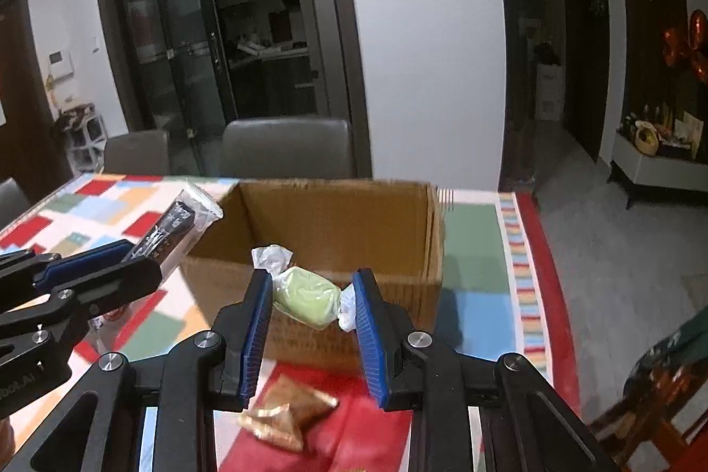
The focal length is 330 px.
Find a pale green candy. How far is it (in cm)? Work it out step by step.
Location: (305, 294)
Endpoints: (274, 282), (338, 311)
Size in the image = √((338 − 274)² + (311 − 282)²) = 70 px
Actual size ≈ 2.6 cm
Distance from the camera = focal length × actual size / size in the image = 330 × 2.6 / 70 = 12.3 cm
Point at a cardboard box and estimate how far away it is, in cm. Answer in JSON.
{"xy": [337, 227], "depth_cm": 38.6}
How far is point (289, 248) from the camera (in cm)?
42.5
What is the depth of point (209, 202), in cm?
14.9
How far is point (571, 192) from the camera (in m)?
1.63
